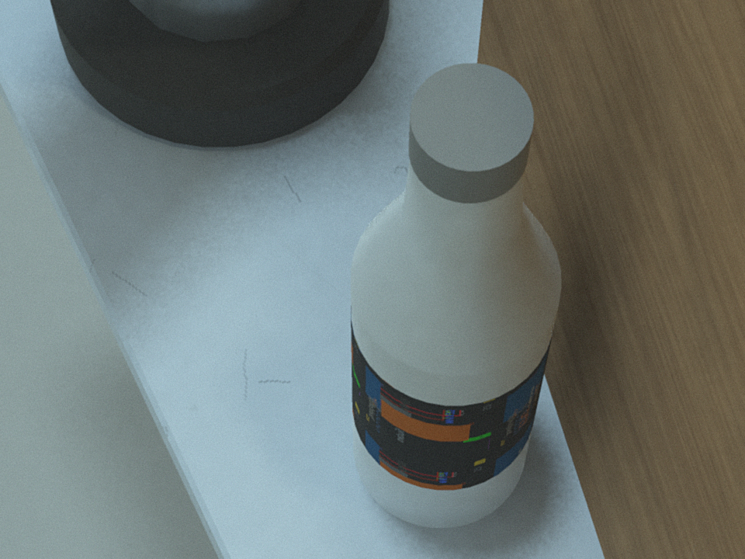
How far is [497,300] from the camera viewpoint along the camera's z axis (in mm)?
540

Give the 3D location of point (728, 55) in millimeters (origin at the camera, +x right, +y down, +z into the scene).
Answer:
(74, -47, 420)

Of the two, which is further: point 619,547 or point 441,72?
point 619,547

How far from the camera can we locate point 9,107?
768mm

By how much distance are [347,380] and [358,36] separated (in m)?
0.125

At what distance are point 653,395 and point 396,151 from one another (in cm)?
21.6

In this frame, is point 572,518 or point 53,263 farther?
point 53,263

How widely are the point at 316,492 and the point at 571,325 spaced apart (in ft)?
0.366

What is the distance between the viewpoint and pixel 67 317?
152.9 cm

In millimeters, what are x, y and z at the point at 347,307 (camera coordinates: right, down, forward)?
(-9, 10, 718)

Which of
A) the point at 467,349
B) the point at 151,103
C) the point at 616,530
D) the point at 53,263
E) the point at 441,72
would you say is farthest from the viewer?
the point at 53,263

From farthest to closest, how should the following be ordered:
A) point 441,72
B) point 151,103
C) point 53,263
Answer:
point 53,263
point 151,103
point 441,72

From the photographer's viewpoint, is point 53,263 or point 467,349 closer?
point 467,349

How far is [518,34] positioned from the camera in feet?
2.024

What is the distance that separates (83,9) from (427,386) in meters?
0.238

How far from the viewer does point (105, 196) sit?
0.736m

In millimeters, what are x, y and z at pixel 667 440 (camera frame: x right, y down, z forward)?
(81, 44, 553)

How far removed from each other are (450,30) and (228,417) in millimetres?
176

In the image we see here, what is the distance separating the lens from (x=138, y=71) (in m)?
0.718

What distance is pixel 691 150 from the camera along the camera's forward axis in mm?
463

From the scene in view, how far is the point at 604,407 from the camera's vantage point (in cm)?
62.3

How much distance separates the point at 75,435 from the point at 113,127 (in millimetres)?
770

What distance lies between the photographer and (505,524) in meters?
0.684
